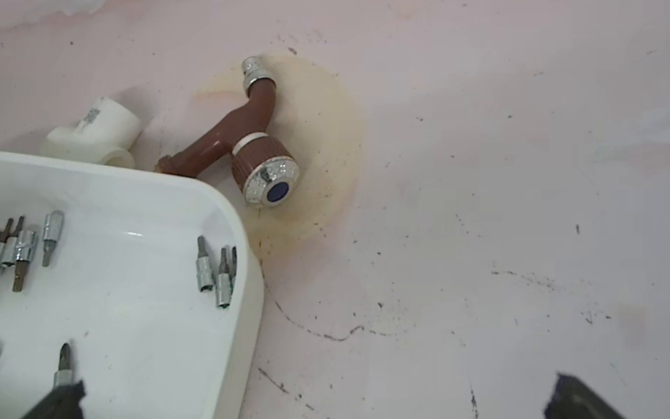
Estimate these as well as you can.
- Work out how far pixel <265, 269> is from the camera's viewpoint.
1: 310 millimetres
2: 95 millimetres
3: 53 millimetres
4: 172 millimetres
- 1
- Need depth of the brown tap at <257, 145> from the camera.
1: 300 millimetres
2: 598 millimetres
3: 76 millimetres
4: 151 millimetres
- 1
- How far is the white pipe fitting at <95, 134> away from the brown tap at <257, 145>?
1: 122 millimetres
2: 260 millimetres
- 1
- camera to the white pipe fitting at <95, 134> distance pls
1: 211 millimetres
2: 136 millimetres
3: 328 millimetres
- 3
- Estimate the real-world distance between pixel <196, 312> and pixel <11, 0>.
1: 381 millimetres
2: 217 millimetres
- 1
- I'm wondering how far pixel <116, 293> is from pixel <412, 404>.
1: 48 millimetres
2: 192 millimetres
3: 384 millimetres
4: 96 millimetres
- 2
